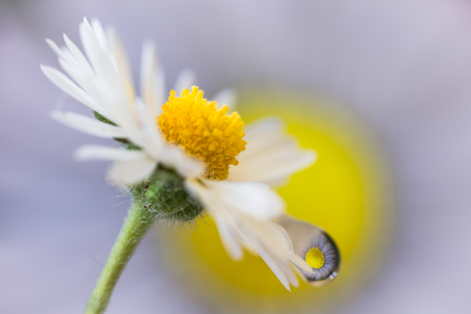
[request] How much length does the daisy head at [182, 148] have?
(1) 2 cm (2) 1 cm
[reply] 1
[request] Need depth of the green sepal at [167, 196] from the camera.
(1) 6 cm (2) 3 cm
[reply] 2
